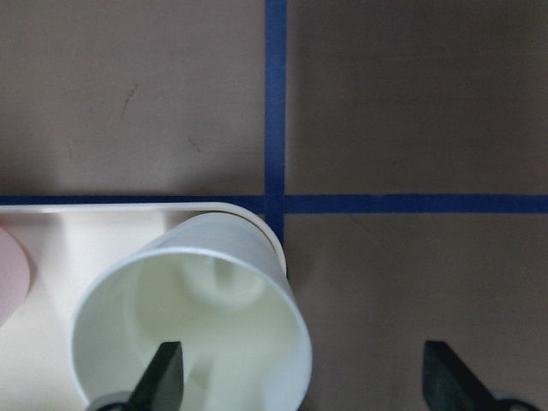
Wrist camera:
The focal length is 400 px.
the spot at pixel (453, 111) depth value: 0.191 m
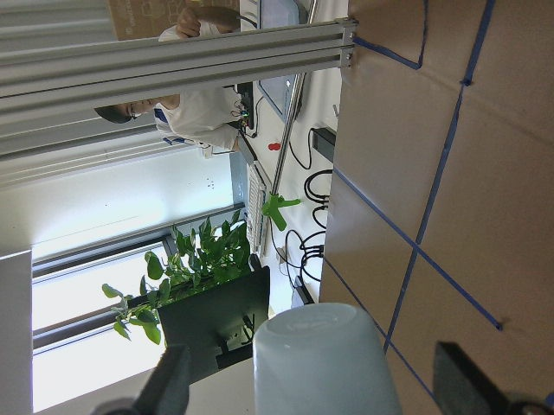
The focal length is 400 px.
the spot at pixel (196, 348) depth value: 1.175 m
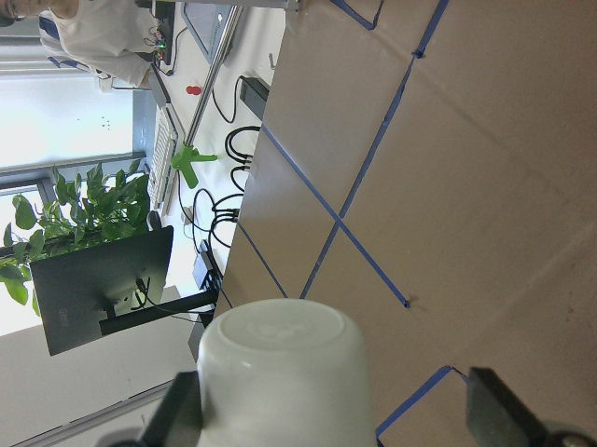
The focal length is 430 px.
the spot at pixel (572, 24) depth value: 0.333 m
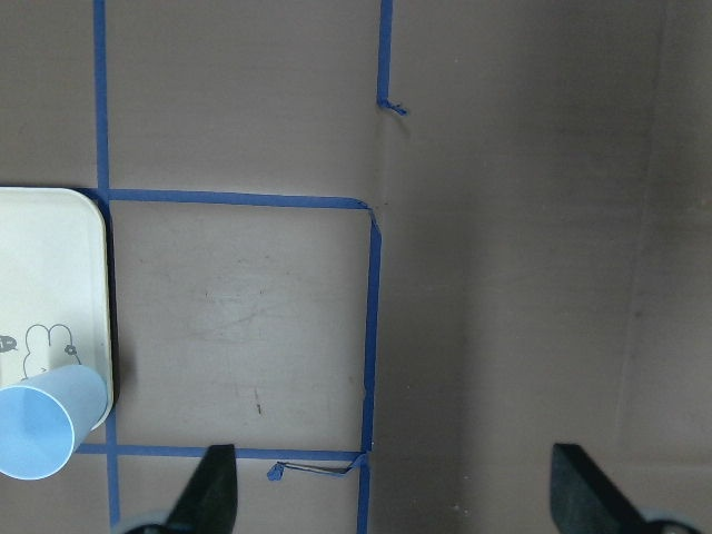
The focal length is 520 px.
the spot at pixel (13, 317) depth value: 0.464 m
